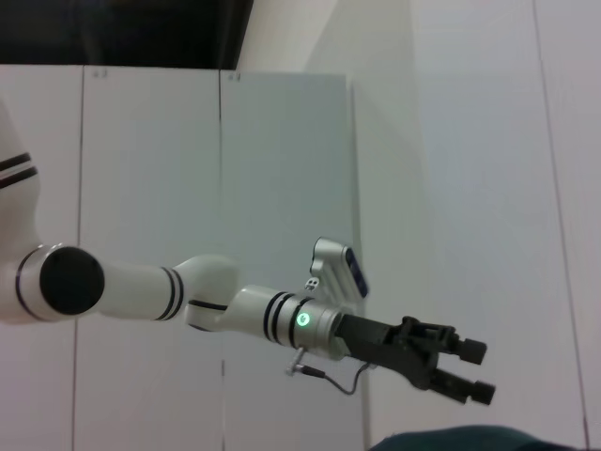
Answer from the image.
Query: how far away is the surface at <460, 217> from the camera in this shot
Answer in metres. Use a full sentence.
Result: From the viewpoint of this photo, the surface at <460, 217> is 1.00 m away.
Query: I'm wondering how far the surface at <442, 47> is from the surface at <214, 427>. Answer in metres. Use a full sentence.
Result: Between the surface at <214, 427> and the surface at <442, 47>, the distance is 1.03 m.
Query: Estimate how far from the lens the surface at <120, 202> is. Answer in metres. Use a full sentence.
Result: Measured from the camera, the surface at <120, 202> is 1.51 m away.
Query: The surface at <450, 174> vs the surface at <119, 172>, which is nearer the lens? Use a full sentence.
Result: Of the surface at <450, 174> and the surface at <119, 172>, nearest the camera position is the surface at <450, 174>.
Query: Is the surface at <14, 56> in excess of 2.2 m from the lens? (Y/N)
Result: Y
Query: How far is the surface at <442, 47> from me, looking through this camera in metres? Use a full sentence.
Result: The camera sees the surface at <442, 47> at a depth of 1.07 m.
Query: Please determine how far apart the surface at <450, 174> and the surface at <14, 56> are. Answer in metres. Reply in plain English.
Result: Straight-line distance, the surface at <450, 174> to the surface at <14, 56>: 4.08 m.
